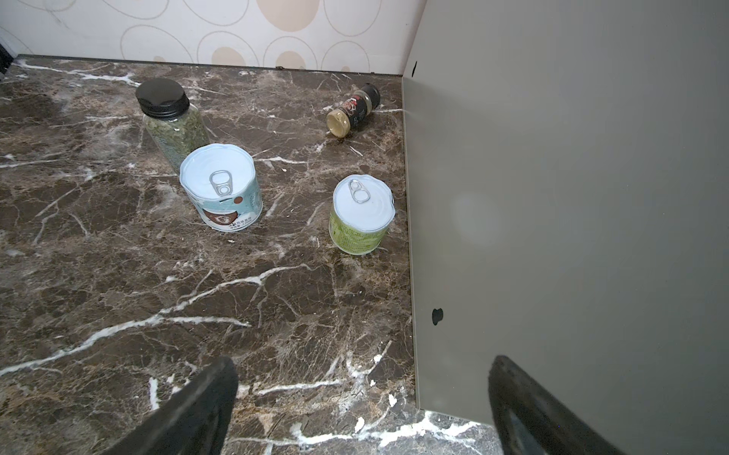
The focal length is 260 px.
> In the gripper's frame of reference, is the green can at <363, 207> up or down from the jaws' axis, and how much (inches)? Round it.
1 in down
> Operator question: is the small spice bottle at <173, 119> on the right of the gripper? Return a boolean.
false
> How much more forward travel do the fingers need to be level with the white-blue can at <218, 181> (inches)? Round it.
about 8 in
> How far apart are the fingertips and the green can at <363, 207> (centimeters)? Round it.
about 21 cm
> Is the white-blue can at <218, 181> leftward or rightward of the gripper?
left
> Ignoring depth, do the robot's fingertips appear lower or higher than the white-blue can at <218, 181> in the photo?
lower
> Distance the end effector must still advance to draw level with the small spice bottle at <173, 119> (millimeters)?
about 222 mm
